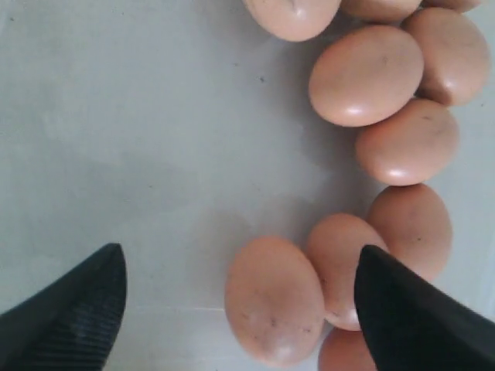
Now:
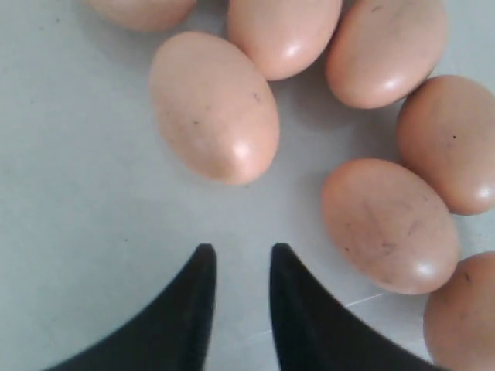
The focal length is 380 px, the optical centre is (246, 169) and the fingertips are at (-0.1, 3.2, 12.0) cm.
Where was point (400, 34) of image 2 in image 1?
[433, 146]
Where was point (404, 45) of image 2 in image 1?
[427, 155]
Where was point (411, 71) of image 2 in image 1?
[418, 175]
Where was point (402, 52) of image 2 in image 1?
[423, 159]
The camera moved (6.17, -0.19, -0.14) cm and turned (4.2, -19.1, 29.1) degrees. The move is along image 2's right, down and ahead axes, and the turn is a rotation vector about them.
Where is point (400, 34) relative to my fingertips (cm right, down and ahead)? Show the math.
Same point in image 1: (433, 146)
Lens distortion: small
Corrected for the turn = (433, 146) rotated by (-4.2, 19.1, -29.1) degrees = (579, 25)
Shift in x = 579 − 400 = 179 px
Pixels from centre = 579 − 246 = 333 px
Depth = (focal length × move right − pixels from centre × move ahead) / shift = (380 × 6.17 − 333 × (-0.14)) / 179 = (2344.6 − (-46.62)) / 179 = 2391.22 / 179 = 13.4 cm
Right of the camera = (x − centre x) × depth / focal length = (400 − 246) × 13.4 / 380 = 5.4 cm
Down from the camera = (y − centre y) × depth / focal length = (34 − 169) × 13.4 / 380 = -4.8 cm
Offset = (right, down, depth) − fingertips = (5.4, -4.8, 13.4) − (-0.1, 3.2, 12.0) = (5.5, -8.0, 1.4) cm
If I closed now, would that point be between the fingertips? no
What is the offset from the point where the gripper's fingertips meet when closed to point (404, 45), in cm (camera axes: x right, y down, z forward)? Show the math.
Same point in image 1: (427, 155)
Lens distortion: small
Corrected for the turn = (427, 155) rotated by (-4.2, 19.1, -29.1) degrees = (577, 38)
Shift in x = 577 − 404 = 173 px
Pixels from centre = 577 − 246 = 331 px
Depth = (focal length × move right − pixels from centre × move ahead) / shift = (380 × 6.17 − 331 × (-0.14)) / 173 = (2344.6 − (-46.34)) / 173 = 2390.94 / 173 = 13.8 cm
Right of the camera = (x − centre x) × depth / focal length = (404 − 246) × 13.8 / 380 = 5.7 cm
Down from the camera = (y − centre y) × depth / focal length = (45 − 169) × 13.8 / 380 = -4.5 cm
Offset = (right, down, depth) − fingertips = (5.7, -4.5, 13.8) − (-0.1, 3.2, 12.0) = (5.8, -7.7, 1.8) cm
If I closed now, would that point be between the fingertips? no
